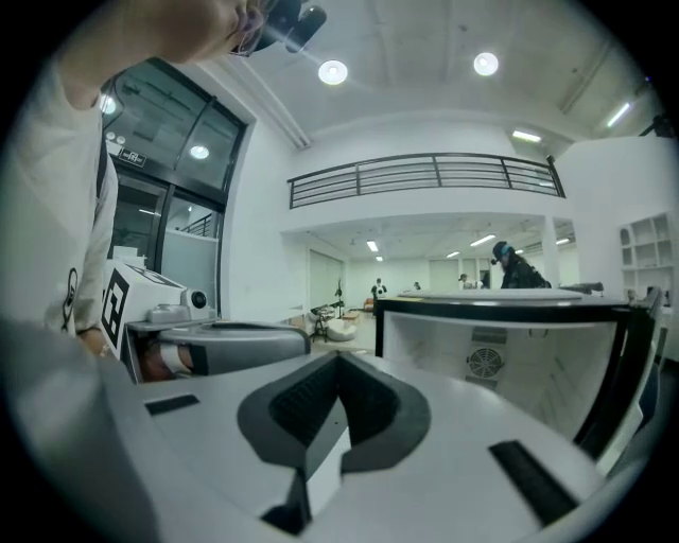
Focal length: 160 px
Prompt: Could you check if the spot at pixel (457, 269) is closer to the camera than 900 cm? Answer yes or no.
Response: Yes.

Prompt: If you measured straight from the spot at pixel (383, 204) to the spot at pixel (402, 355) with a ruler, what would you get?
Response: About 2713 mm apart.

